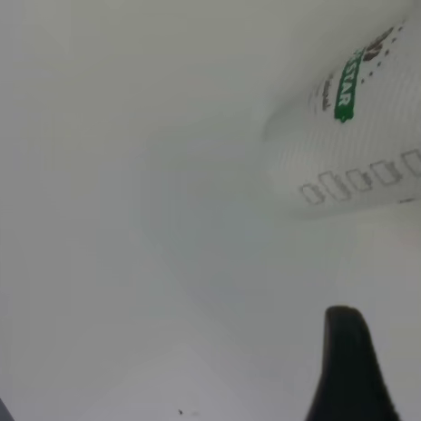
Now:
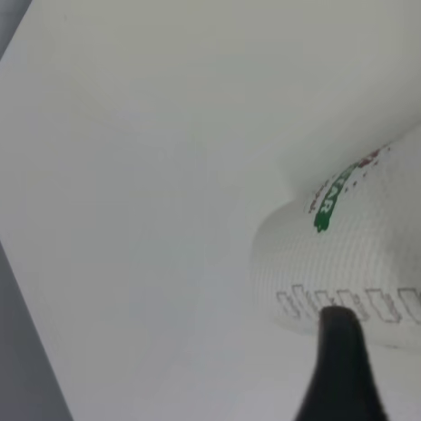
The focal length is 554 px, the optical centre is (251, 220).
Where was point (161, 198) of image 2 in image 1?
[94, 155]
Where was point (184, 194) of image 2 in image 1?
[119, 146]
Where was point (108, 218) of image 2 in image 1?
[36, 187]
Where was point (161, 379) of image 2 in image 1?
[105, 335]
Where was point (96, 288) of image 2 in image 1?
[26, 262]
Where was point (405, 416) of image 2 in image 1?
[336, 292]
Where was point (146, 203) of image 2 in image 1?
[79, 163]
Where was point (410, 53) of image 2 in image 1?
out of view
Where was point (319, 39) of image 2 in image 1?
out of view
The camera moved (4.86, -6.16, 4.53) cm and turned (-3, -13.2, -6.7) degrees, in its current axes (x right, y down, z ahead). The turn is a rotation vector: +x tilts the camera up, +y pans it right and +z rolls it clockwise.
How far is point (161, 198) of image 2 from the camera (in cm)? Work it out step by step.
Same point in image 1: (94, 155)
Lens distortion: small
Corrected for the turn = (94, 155) rotated by (3, 13.2, 6.7) degrees = (235, 118)
Parallax in y = 118 - 198 = -80 px
Pixels from centre = 118 - 220 = -102 px
Depth = (focal length × move down - pixels from centre × move ahead) / parallax = (554 × (-6.16) - (-102) × 4.53) / (-80) = (-3412.64 - (-462.06)) / (-80) = -2950.58 / (-80) = 36.9 cm
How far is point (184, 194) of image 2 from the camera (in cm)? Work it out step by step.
Same point in image 1: (119, 146)
Lens distortion: small
Corrected for the turn = (119, 146) rotated by (3, 13.2, 6.7) degrees = (259, 111)
Parallax in y = 111 - 194 = -83 px
Pixels from centre = 111 - 220 = -109 px
Depth = (focal length × move down - pixels from centre × move ahead) / parallax = (554 × (-6.16) - (-109) × 4.53) / (-83) = (-3412.64 - (-493.77)) / (-83) = -2918.87 / (-83) = 35.2 cm
